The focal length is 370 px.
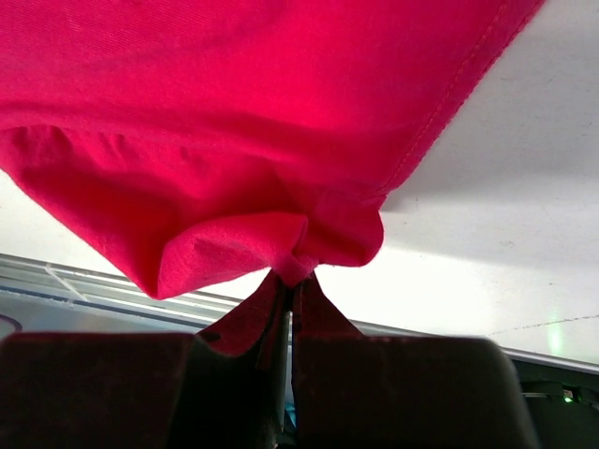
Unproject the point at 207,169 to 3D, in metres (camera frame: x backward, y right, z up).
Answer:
(-0.156, -0.042, 0.022)

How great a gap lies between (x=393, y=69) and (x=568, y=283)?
5.78 inches

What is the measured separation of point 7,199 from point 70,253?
0.199 feet

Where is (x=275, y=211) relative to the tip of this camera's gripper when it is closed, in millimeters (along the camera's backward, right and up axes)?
(-6, -8, 23)

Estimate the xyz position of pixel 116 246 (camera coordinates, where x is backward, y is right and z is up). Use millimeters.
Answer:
(-183, -95, -12)

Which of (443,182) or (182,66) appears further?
(443,182)

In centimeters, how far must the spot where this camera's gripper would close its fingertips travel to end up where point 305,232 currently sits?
1.5

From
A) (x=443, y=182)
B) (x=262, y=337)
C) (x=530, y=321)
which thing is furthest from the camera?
(x=530, y=321)

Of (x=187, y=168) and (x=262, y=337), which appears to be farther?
(x=187, y=168)

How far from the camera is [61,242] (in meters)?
0.257

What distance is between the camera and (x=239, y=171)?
152 mm

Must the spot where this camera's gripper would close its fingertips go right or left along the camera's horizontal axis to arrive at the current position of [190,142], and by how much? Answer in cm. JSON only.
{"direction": "left", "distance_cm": 4.0}

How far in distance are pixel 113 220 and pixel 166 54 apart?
0.318ft

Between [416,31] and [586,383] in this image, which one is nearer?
[416,31]

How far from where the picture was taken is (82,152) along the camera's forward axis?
0.542ft

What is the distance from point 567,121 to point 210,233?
13.4 centimetres

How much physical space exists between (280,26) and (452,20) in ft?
0.146

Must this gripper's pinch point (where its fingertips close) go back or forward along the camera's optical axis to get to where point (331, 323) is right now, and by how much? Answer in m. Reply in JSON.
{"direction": "back", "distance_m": 0.065}

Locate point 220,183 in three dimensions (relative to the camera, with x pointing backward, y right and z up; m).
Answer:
(-0.160, -0.038, 0.017)

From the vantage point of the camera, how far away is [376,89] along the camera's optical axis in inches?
4.26

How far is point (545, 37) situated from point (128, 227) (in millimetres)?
181

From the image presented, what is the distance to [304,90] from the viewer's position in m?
0.115

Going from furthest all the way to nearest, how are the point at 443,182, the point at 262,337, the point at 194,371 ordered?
the point at 443,182 → the point at 262,337 → the point at 194,371

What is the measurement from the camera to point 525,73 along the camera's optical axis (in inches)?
3.96

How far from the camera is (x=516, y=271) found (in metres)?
0.178

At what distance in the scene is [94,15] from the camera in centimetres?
10.8

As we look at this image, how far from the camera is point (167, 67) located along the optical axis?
0.120m
